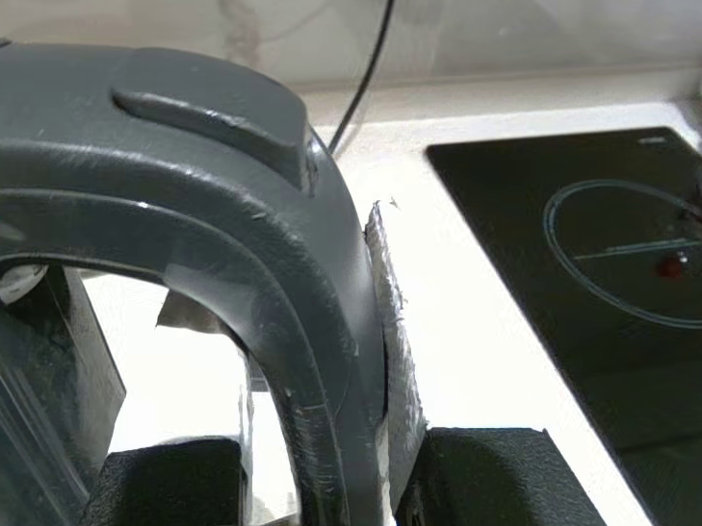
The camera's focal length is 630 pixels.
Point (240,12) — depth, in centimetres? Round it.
59 cm
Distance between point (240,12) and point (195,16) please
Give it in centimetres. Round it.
4 cm
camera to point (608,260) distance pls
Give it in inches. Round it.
24 in
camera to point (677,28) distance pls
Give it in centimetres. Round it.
78 cm
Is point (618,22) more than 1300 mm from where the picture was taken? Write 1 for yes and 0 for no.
0
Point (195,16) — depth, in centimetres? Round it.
58 cm
